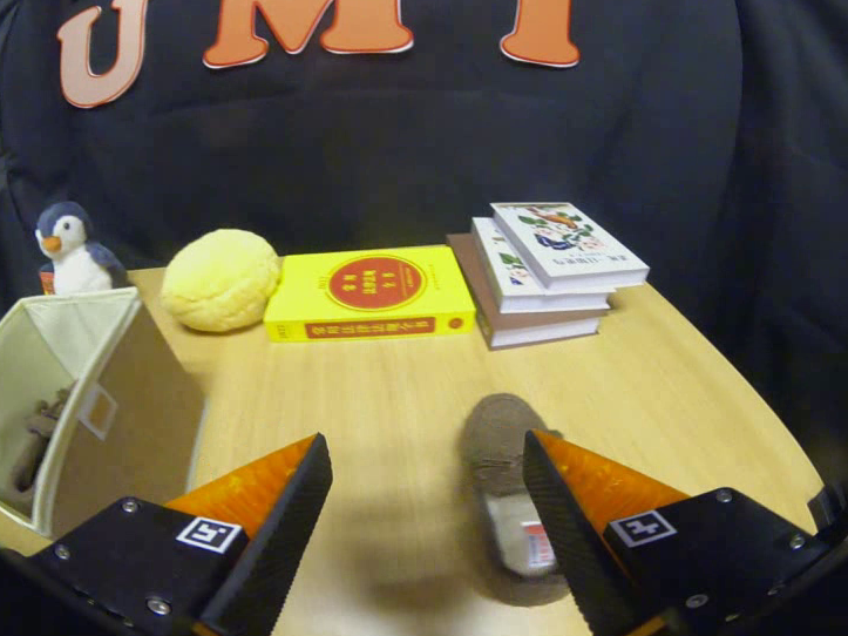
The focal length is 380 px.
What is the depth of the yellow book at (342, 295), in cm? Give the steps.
Real size: about 25.6 cm
Endpoints: (270, 300), (466, 288)
Size in pixels = sqrt((466 - 270)^2 + (300 - 288)^2) = 196 px
Distance from the camera = focal length * real size / size in pixels = 380 * 25.6 / 196 = 49.6 cm
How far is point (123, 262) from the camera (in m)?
0.675
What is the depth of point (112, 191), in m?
0.582
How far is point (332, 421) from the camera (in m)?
0.350
